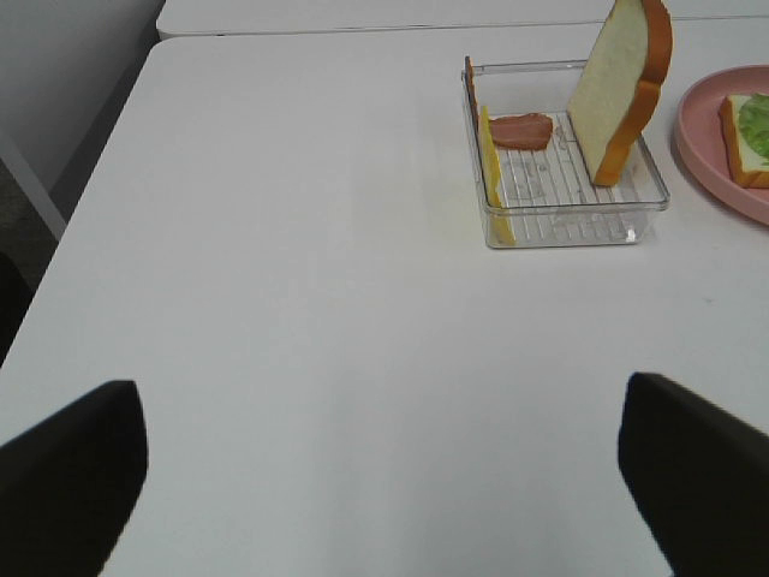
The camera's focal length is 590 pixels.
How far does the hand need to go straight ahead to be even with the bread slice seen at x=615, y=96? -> 15.1 inches
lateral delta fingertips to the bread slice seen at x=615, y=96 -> right by 7.5 inches
